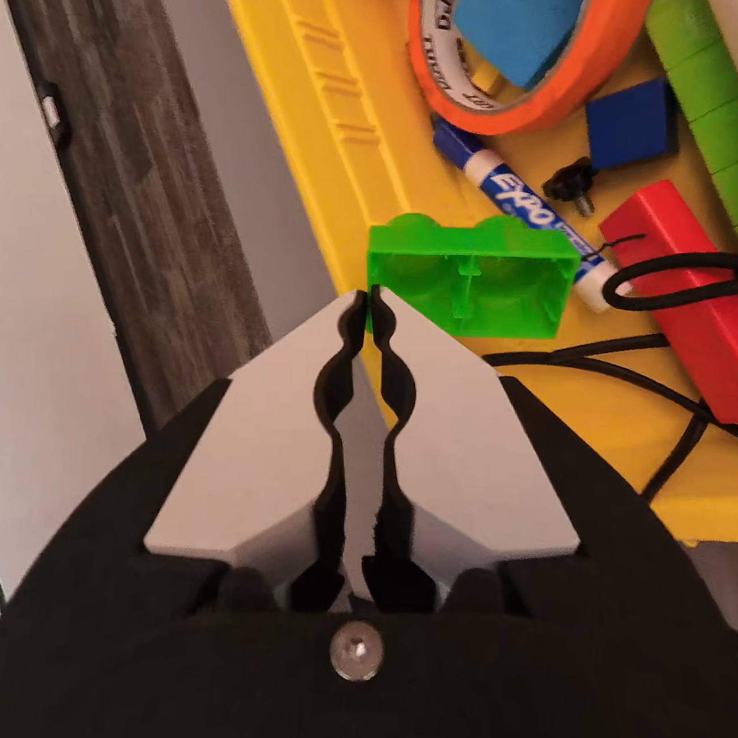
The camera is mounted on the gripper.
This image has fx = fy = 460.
The point at [295, 423] is at a depth of 0.09 m.
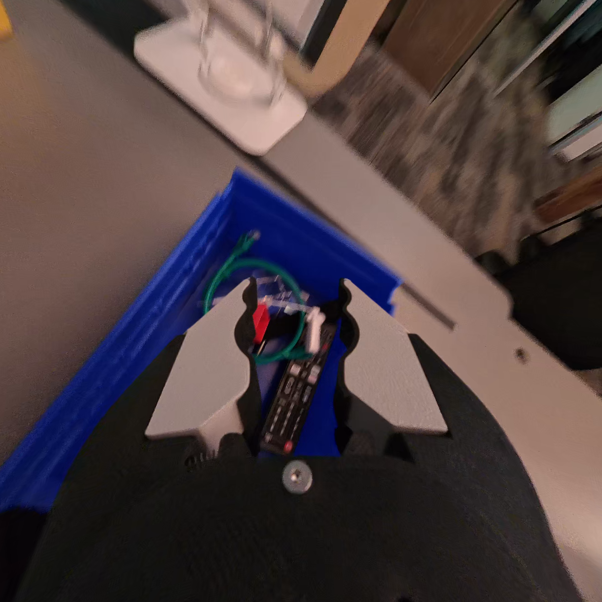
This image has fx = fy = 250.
The point at [237, 164] is at a depth of 0.37 m.
